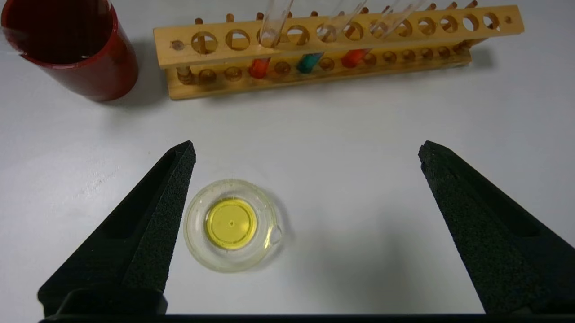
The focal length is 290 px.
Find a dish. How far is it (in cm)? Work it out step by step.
Location: (231, 224)
Opposite edges: (196, 259), (264, 192)
Size in the image = √((264 - 196)² + (259 - 192)²) = 95 px
Physical size ≈ 10.1 cm
Depth = focal length · physical size / size in the image = 290 · 10.1 / 95 = 30.8 cm
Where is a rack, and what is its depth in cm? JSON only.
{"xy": [314, 50], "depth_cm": 28.2}
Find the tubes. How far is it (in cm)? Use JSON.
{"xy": [274, 22], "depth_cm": 24.1}
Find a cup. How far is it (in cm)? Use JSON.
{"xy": [72, 50], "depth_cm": 28.2}
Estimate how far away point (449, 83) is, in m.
0.41
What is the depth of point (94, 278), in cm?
6.4
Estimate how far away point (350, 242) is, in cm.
34.4
